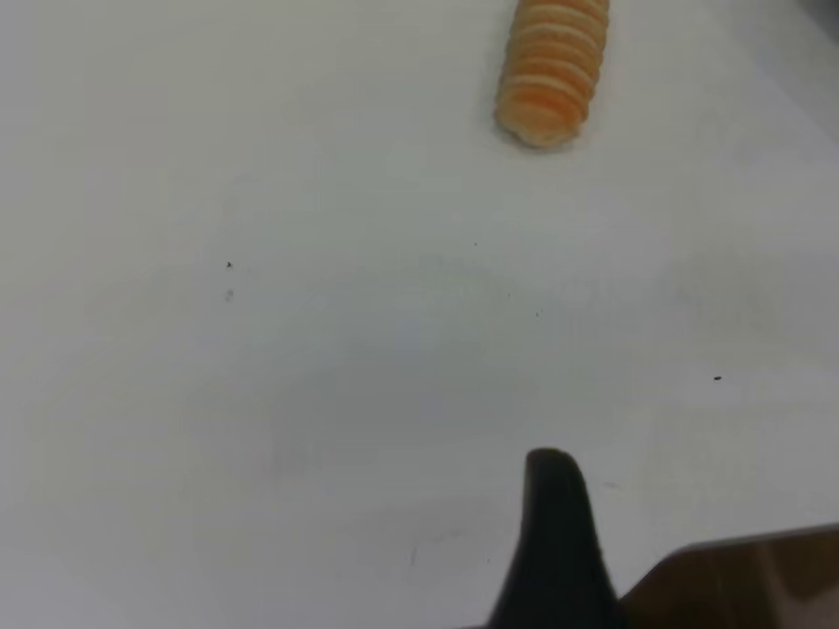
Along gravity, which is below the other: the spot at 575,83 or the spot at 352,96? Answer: The spot at 352,96 is lower.
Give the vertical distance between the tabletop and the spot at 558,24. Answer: It's 0.039 metres up.
